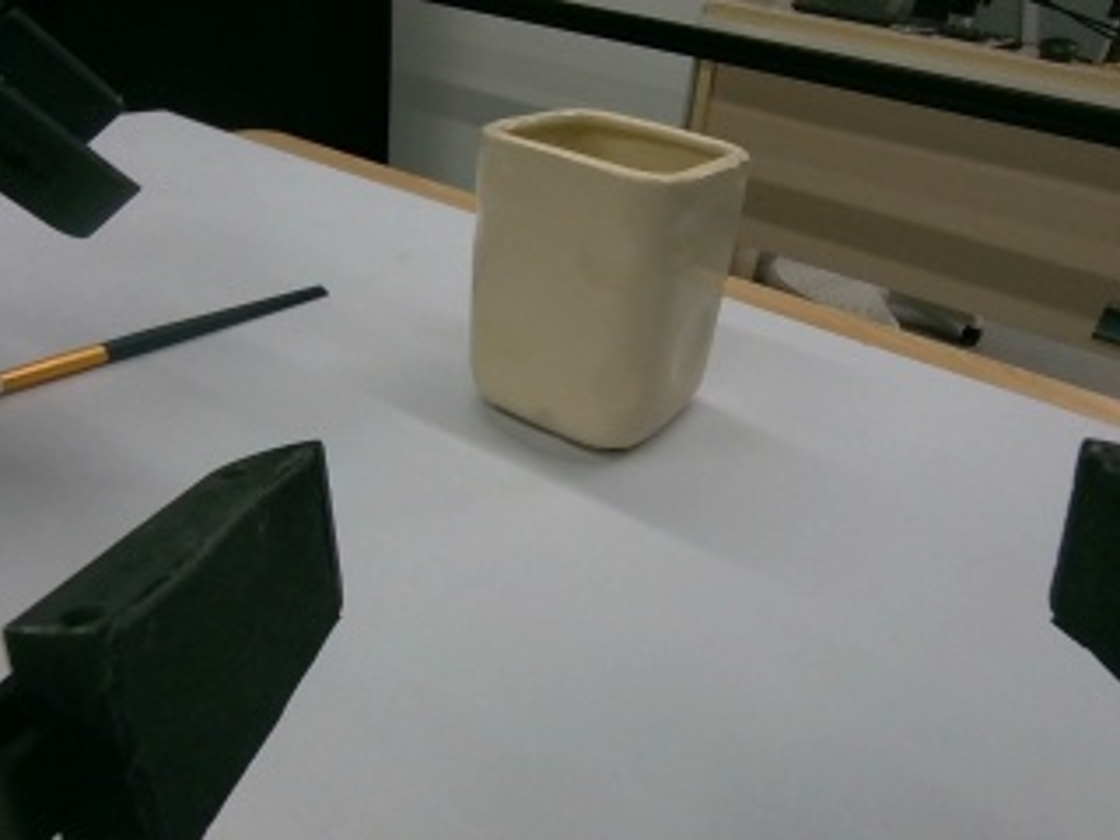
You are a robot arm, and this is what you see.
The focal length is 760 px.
The width of the cup at (607,187) is 94 millimeters.
From where the picture was taken, the cup at (607,187) is about 235 millimeters away.
